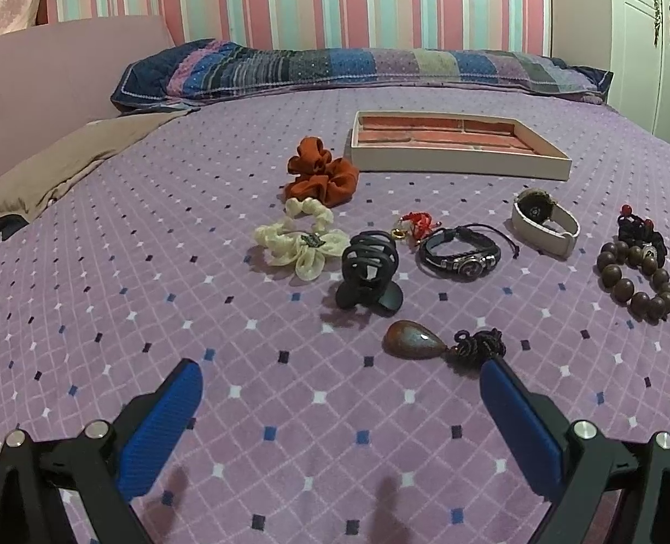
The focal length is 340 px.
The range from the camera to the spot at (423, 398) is 184 mm.
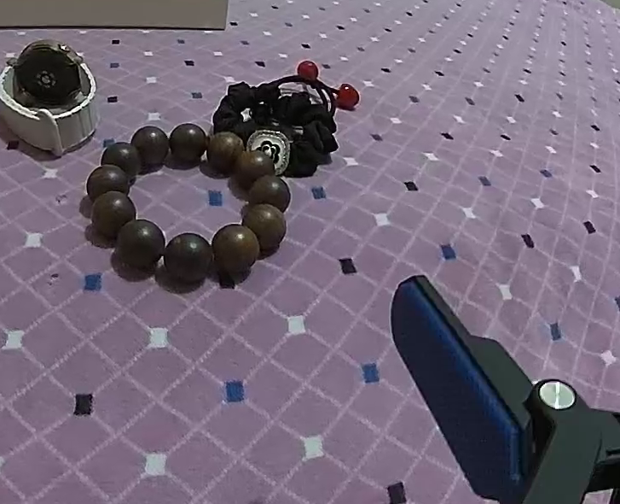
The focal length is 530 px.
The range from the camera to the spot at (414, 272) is 239 mm.
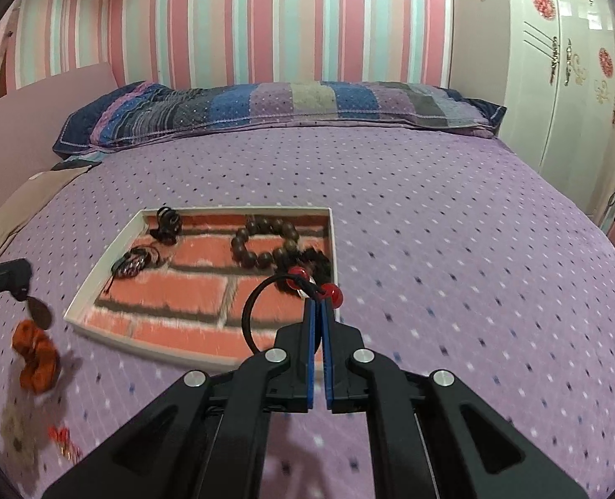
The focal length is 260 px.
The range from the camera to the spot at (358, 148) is 696 mm.
